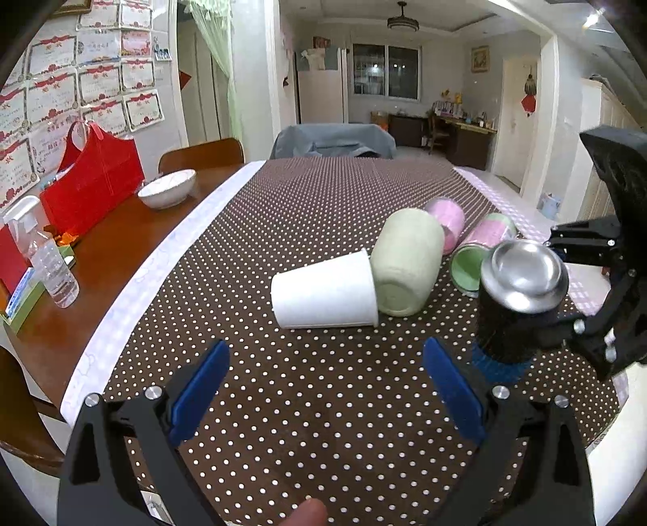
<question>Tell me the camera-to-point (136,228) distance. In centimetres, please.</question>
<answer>44.1 centimeters</answer>
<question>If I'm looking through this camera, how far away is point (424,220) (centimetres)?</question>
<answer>25.1 centimeters</answer>
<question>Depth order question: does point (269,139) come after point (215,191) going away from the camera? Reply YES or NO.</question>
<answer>YES</answer>
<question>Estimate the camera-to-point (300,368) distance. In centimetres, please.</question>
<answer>20.3 centimeters</answer>
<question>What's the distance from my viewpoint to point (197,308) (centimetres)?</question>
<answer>25.8 centimeters</answer>
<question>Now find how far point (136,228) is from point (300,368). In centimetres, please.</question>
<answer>50.6 centimeters</answer>
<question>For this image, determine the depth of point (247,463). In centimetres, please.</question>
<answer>13.5 centimeters</answer>
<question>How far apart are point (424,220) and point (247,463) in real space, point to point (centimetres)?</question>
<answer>28.0 centimeters</answer>
